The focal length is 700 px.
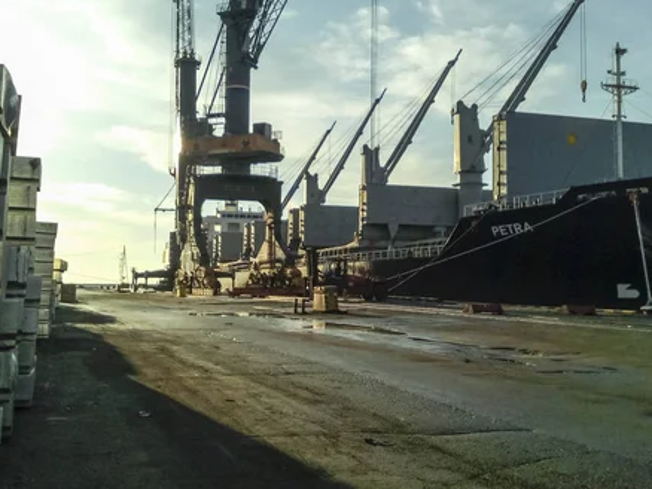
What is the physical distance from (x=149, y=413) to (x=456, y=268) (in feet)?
86.4

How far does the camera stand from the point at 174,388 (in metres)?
8.35

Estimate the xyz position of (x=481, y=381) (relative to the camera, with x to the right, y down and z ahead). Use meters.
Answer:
(2.06, 1.81, 9.36)

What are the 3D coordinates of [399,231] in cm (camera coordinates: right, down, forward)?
(540, -99, 5126)

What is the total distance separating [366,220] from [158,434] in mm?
43939

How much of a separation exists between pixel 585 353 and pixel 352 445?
351 inches

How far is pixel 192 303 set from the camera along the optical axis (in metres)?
41.2

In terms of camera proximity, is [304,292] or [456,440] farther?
[304,292]

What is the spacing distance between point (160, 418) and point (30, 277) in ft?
6.46

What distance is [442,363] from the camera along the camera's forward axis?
11.3 metres

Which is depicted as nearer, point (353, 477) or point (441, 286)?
point (353, 477)

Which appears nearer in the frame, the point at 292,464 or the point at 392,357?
the point at 292,464

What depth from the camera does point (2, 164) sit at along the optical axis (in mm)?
4580

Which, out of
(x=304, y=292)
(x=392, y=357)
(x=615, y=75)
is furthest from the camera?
(x=304, y=292)

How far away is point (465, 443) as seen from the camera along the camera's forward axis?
5.71 metres

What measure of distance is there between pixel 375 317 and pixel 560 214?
26.3ft

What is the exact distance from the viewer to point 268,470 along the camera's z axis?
15.8 ft

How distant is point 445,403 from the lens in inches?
298

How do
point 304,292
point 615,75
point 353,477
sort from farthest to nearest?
point 304,292 → point 615,75 → point 353,477

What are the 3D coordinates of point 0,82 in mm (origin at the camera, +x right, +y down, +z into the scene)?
(-1976, -986, 4206)

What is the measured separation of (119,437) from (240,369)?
4.36 meters

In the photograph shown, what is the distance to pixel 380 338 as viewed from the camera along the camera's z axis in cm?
1619

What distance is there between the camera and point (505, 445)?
18.6ft
